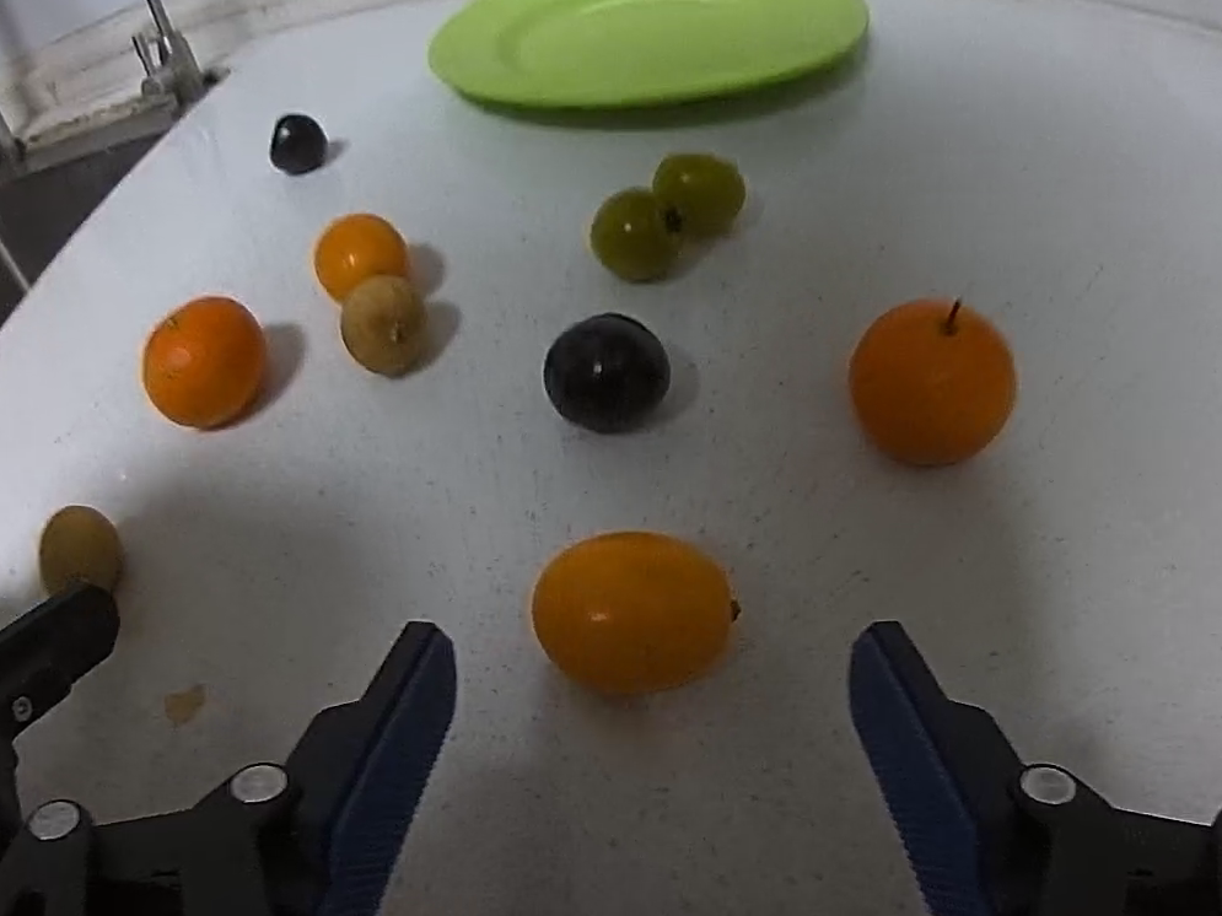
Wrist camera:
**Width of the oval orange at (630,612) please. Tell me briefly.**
0.037 metres, roughly.

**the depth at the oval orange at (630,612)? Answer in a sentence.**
That's 0.131 metres.

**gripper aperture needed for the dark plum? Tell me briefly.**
Close to 0.030 metres.

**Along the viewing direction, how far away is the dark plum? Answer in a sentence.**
It's roughly 0.176 metres from the lens.

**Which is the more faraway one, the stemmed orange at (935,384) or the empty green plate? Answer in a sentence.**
The empty green plate is the more distant one.

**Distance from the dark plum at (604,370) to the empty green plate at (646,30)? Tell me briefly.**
Straight line: 0.263 metres.

